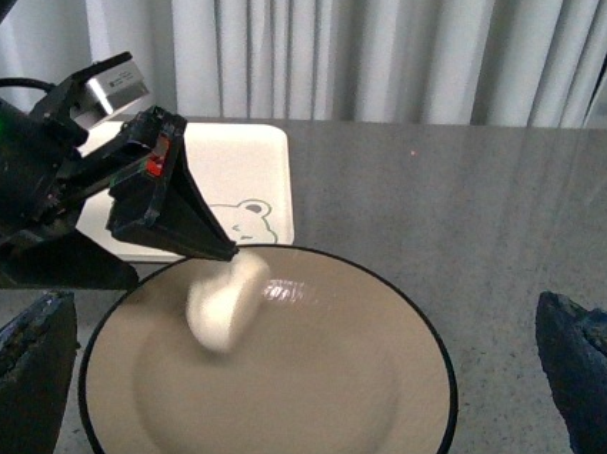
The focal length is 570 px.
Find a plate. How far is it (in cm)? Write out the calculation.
Location: (324, 416)
Opposite edges: (80, 381), (454, 381)
Size in pixels = 454 − 80 = 374 px
Physical size ≈ 21.9 cm
Distance = focal length × physical size / size in pixels = 570 × 21.9 / 374 = 33.4 cm
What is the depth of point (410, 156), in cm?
67.6
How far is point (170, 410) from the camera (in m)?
0.34
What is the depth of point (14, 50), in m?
0.71
